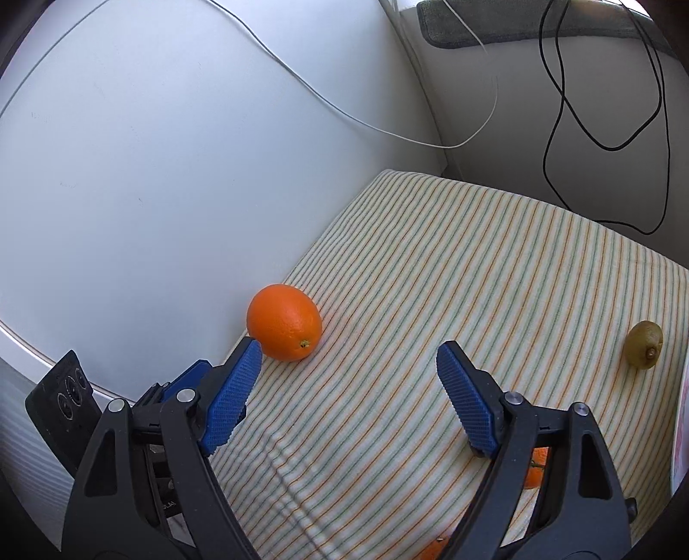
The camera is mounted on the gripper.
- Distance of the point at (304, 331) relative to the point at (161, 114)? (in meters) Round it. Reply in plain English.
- The straight-line distance between the point at (161, 114) and the point at (304, 331) is 0.23 m.
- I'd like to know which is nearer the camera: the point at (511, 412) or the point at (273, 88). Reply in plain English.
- Of the point at (511, 412) and the point at (273, 88), the shallower in depth is the point at (511, 412).
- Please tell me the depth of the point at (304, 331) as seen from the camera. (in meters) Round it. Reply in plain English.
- The point at (304, 331) has a depth from the camera of 0.20 m.
